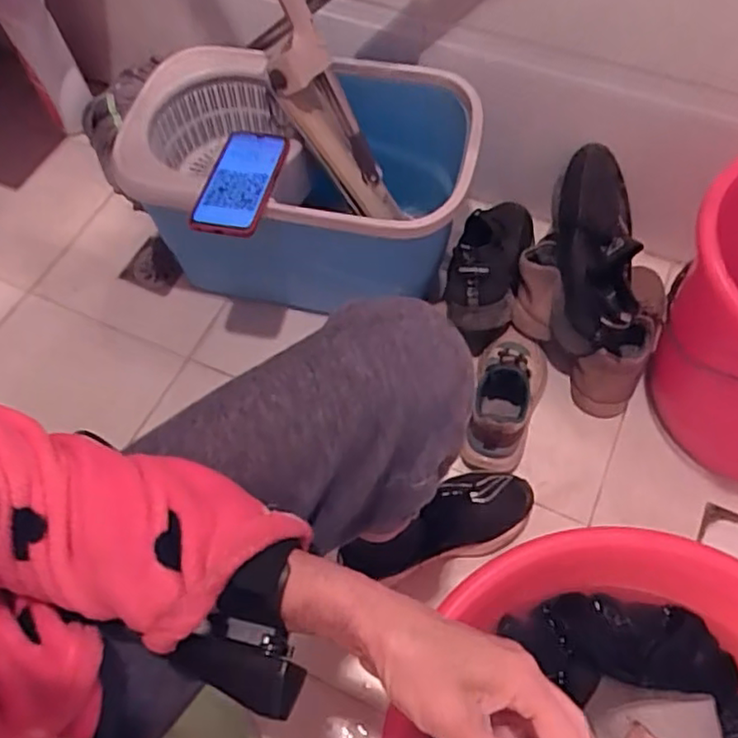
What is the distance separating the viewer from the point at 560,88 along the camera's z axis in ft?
3.033

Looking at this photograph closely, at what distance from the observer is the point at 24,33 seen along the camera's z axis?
3.564ft

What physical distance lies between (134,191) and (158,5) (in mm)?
467

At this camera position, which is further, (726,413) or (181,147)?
(181,147)

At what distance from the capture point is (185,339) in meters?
1.024

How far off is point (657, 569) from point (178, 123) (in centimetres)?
84.4

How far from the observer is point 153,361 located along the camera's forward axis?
104.0cm

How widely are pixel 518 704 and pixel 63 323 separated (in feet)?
3.157

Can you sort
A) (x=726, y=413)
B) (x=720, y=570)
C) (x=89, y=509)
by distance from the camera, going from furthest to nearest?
(x=726, y=413), (x=720, y=570), (x=89, y=509)

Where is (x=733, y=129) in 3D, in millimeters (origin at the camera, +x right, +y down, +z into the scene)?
(481, -317, 872)

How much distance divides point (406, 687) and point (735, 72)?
3.111 ft

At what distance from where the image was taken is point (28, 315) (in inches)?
42.33

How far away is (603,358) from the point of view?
2.895 feet

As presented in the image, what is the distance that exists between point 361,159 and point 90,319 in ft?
1.667

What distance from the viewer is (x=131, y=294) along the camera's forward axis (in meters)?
1.077

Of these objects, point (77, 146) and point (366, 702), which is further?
point (77, 146)

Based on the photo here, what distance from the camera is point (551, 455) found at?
0.907 metres

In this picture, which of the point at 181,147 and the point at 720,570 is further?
the point at 181,147

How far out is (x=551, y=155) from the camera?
1.035m

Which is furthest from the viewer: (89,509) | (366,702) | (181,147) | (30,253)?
(30,253)

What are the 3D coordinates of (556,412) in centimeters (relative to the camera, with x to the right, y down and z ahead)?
(27.0, 6.2, 95.0)

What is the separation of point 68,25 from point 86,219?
370mm

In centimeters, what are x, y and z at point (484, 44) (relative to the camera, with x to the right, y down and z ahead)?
(15.5, -43.7, 89.2)
